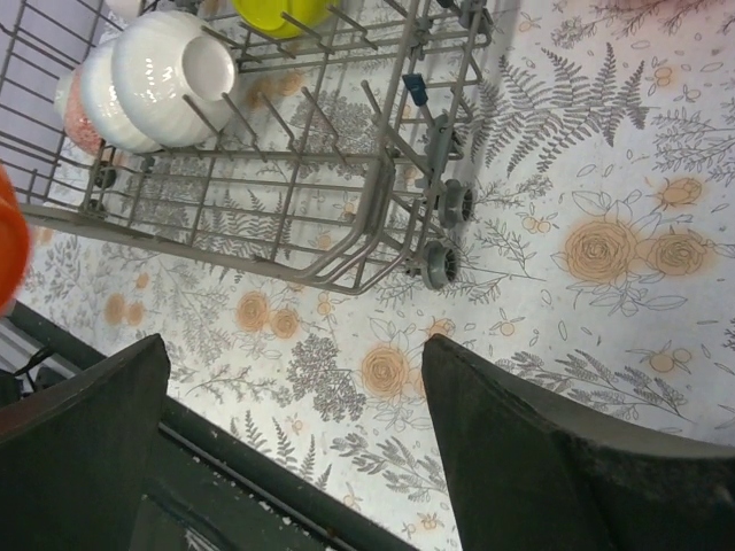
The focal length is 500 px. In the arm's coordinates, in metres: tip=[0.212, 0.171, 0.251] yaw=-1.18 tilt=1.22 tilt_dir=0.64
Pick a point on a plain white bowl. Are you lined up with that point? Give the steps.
Plain white bowl: at (171, 62)
Where the gripper would land if lowered vertically: (497, 381)
Gap right in the image ≈ -0.197 m
Gap up in the image ≈ 0.261 m
Image right, in the arm's axes = (cos(yaw), sin(yaw)) = (cos(-1.18), sin(-1.18)) = (0.381, -0.925)
Image up, in the arm's axes = (-sin(yaw), cos(yaw)) = (0.925, 0.381)
Move = gap right × image right + gap up × image up = -0.197 × (0.381, -0.925) + 0.261 × (0.925, 0.381) = (0.166, 0.282) m
Target = tip + move = (0.212, 0.171) + (0.166, 0.282) = (0.378, 0.453) m
Distance to move = √(0.166² + 0.282²) = 0.327 m
Lined up (within 0.02 m)? 0.327 ≥ 0.02, so no
